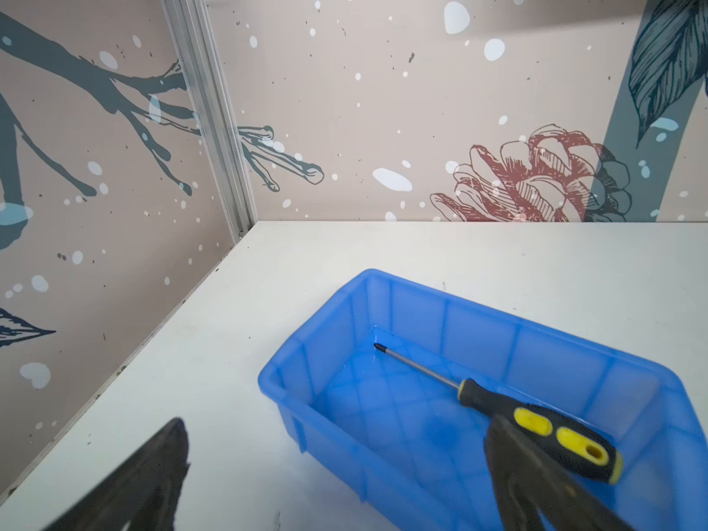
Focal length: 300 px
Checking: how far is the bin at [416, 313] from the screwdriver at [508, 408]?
0.084 metres
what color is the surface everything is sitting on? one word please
white
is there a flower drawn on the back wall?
yes, there's a reddish flower drawn on the back wall.
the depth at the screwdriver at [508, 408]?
0.198 metres
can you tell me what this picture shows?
a black and yellow screwdriver lies in a blue plastic bin on a white surface, with patterned walls behind it and dark gripper fingers at the bottom edge.
